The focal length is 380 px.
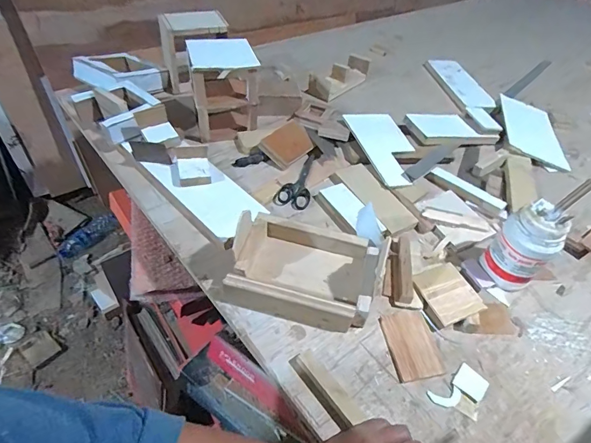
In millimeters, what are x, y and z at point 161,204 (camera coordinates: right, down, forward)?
(-227, -29, 654)

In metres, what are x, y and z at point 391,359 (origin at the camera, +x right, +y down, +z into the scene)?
(0.124, 0.179, 0.483)

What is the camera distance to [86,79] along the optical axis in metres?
0.863

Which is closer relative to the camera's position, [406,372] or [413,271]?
[406,372]

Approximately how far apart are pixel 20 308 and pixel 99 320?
28.3cm

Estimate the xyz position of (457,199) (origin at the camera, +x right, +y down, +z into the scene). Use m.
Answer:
(0.299, -0.040, 0.679)

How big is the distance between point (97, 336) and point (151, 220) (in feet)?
2.759

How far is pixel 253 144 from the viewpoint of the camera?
75.4 centimetres

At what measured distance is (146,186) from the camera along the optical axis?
2.265ft

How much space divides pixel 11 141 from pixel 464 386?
1.767 metres

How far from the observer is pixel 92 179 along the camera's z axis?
1.637 metres

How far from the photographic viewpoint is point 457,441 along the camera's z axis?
421 millimetres

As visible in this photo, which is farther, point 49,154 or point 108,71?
point 49,154

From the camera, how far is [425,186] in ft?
2.312

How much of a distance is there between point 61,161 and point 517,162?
64.41 inches

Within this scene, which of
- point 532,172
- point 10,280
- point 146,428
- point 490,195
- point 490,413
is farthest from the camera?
point 10,280

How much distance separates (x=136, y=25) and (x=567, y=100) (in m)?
1.418

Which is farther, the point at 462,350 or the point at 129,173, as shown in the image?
the point at 129,173

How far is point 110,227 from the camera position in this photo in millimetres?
1573

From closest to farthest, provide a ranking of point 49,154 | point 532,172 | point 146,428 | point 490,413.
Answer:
point 146,428
point 490,413
point 532,172
point 49,154

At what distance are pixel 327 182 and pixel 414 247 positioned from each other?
0.672 feet

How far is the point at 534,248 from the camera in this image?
50.0 cm

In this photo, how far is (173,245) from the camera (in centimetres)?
59.4
